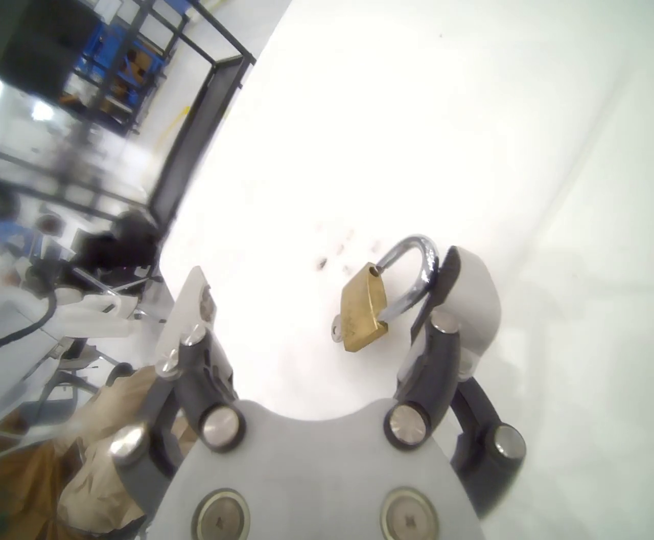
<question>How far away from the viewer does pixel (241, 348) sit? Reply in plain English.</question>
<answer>In camera coordinates, pixel (241, 348) has a depth of 9.2 inches.</answer>
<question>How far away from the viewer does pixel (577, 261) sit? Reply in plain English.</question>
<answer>In camera coordinates, pixel (577, 261) has a depth of 4.3 inches.</answer>
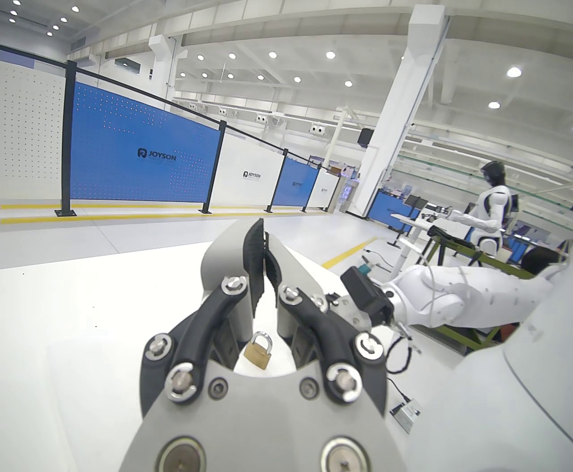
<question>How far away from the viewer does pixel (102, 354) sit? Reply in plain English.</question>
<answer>In camera coordinates, pixel (102, 354) has a depth of 11.4 inches.</answer>
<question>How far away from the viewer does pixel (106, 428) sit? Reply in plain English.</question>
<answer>In camera coordinates, pixel (106, 428) has a depth of 8.4 inches.</answer>
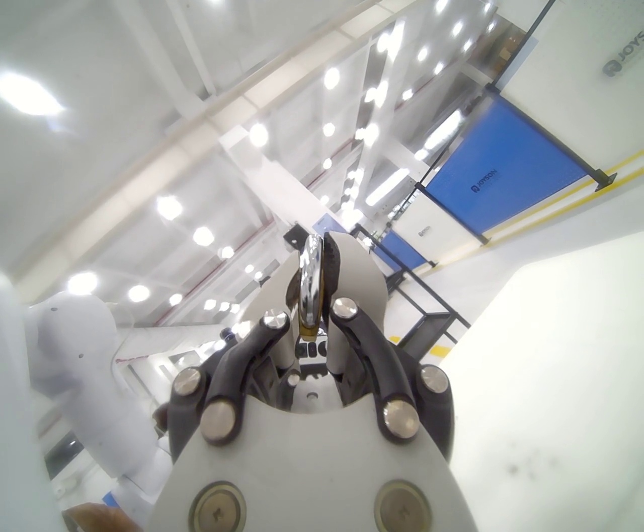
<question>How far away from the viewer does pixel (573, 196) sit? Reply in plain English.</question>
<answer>In camera coordinates, pixel (573, 196) has a depth of 71.7 inches.</answer>
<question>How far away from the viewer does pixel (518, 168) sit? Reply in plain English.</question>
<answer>In camera coordinates, pixel (518, 168) has a depth of 80.0 inches.</answer>
